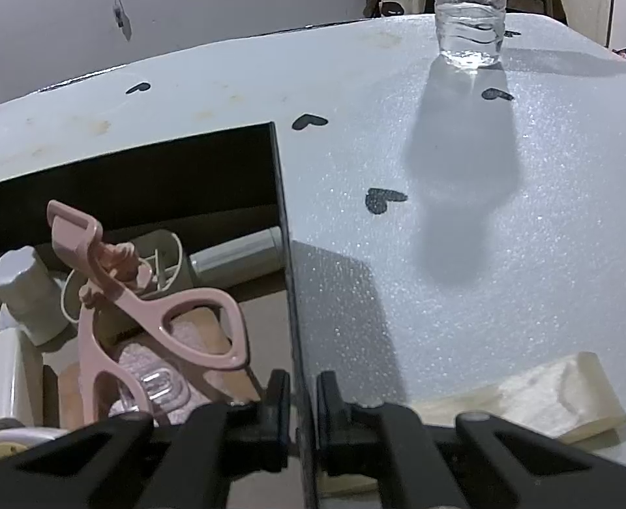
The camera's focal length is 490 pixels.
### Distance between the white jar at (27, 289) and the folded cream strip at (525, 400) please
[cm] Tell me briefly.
~22 centimeters

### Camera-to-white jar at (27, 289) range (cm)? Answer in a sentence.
It's 20 centimeters away.

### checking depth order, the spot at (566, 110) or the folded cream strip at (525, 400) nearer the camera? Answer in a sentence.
That would be the folded cream strip at (525, 400).

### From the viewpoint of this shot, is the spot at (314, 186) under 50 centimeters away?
yes

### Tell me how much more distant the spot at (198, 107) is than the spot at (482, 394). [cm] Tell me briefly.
23 centimeters more distance.

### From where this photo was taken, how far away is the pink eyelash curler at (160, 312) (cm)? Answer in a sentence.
It's 17 centimeters away.

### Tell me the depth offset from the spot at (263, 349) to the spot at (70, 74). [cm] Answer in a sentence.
It's 83 centimeters deeper.

